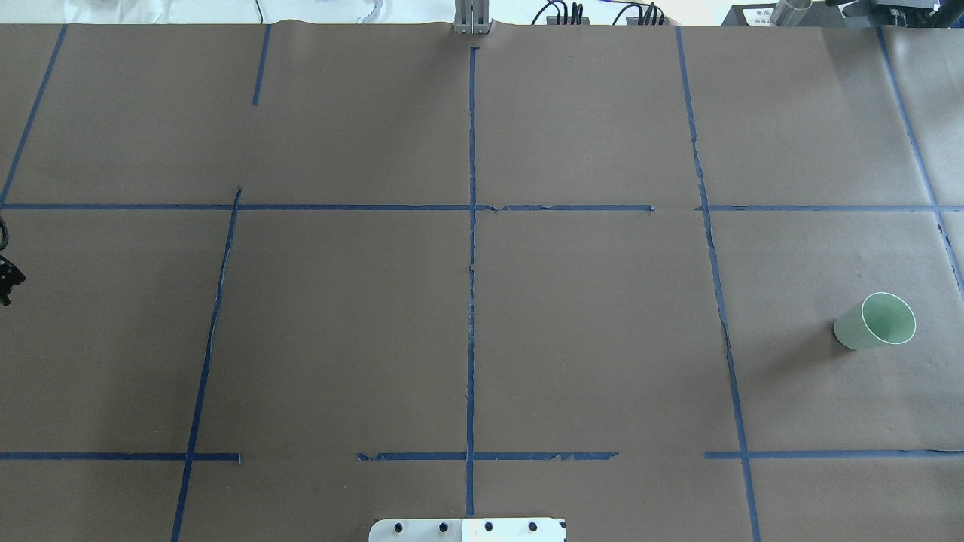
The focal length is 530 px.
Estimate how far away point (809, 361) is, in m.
0.810
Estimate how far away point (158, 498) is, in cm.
73.3
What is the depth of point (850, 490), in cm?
74.3
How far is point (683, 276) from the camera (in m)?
0.857
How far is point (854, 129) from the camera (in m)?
0.963
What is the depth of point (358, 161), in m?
0.930
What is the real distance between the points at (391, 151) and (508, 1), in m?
0.533
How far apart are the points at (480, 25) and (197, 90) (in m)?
0.542
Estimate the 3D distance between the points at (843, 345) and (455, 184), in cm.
66.8
